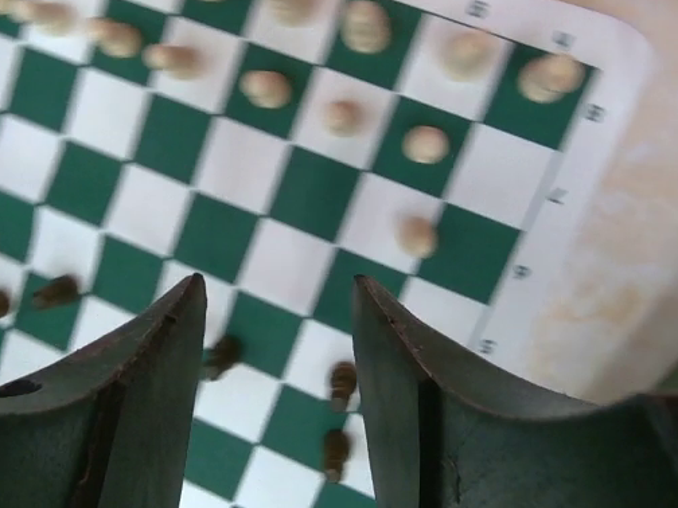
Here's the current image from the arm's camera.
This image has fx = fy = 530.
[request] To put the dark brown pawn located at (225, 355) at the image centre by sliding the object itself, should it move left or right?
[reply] right
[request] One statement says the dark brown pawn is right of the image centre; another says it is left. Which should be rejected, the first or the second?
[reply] the first
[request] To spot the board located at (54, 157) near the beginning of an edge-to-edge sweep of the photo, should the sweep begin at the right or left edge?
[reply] left
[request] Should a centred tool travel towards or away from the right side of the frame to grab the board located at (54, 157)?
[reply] away from
